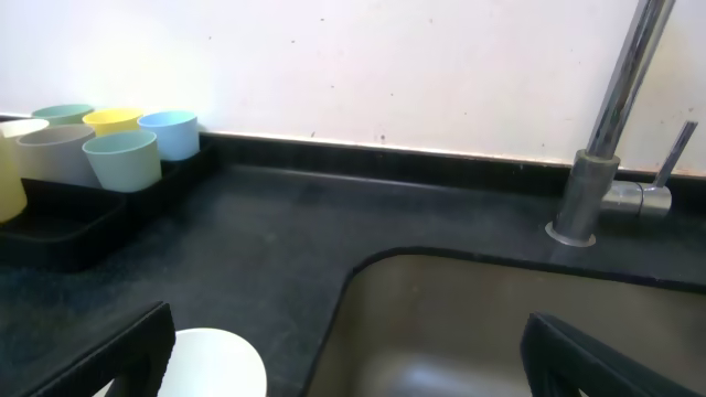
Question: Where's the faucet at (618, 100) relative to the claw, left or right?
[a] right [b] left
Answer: a

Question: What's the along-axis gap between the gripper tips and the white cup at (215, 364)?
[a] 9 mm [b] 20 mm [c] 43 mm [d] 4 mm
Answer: c

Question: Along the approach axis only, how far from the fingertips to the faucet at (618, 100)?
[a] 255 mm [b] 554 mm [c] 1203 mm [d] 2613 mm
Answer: a

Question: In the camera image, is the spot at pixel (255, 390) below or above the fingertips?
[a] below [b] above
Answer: a

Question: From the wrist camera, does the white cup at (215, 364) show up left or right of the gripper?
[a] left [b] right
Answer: a

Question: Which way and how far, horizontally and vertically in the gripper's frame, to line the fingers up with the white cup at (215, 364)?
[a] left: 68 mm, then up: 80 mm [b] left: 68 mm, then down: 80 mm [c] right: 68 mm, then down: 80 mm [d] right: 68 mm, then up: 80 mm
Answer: b

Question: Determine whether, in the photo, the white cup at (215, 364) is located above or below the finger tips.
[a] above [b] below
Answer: b

